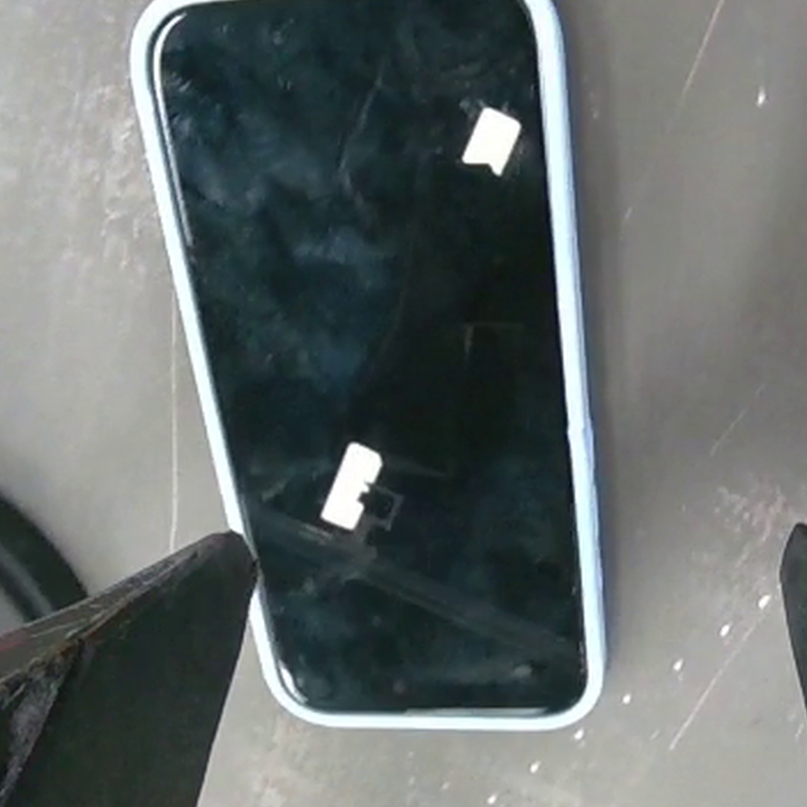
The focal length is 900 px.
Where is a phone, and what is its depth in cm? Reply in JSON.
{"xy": [357, 120], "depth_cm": 15.4}
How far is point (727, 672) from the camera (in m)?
0.195
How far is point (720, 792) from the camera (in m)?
0.206
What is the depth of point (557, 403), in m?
0.167
